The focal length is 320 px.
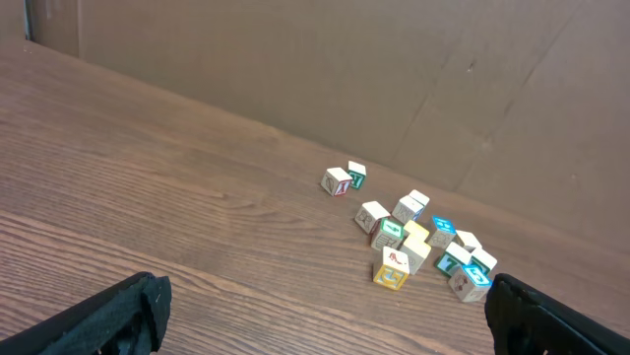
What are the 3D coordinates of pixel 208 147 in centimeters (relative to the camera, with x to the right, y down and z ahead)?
(-16.0, -4.6, 47.3)

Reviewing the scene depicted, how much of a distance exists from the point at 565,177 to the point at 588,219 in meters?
0.120

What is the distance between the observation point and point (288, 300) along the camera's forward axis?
297mm

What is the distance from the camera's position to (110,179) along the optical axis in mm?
348

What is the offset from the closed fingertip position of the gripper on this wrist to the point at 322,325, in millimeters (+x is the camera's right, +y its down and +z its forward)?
(7, 98, 190)

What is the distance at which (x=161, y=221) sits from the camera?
0.324 metres

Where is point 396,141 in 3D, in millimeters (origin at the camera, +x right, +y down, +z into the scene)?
(155, -71, 618)

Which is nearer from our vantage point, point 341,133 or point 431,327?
point 431,327

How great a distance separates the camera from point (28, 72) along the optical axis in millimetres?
480

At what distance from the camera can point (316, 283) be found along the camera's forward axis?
0.324m

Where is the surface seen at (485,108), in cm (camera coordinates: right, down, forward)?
(30.6, -12.5, 57.4)

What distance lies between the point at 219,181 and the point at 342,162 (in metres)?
0.248

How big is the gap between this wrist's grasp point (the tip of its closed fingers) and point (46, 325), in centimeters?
6.2

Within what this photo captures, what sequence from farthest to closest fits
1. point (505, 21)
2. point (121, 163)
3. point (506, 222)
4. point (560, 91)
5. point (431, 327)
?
point (506, 222) > point (560, 91) > point (505, 21) > point (121, 163) > point (431, 327)

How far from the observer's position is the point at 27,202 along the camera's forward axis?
28.7cm

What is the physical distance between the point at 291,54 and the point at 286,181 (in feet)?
0.806

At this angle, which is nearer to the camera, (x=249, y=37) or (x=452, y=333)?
(x=452, y=333)

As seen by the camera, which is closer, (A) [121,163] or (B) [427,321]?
(B) [427,321]

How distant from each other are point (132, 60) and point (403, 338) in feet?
2.125

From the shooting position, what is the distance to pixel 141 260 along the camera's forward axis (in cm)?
27.8

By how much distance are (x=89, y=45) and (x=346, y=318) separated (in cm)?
66.7

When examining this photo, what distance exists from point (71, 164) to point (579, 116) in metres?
0.775

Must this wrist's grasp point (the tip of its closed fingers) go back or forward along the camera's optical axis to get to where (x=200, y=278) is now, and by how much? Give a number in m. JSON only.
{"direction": "forward", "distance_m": 0.188}

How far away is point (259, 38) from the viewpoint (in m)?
0.561

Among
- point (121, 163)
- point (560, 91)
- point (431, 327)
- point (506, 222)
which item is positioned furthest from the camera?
point (506, 222)

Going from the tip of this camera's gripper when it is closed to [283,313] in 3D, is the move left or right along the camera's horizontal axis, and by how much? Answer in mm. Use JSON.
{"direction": "left", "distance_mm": 28}

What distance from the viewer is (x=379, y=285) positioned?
1.158 feet
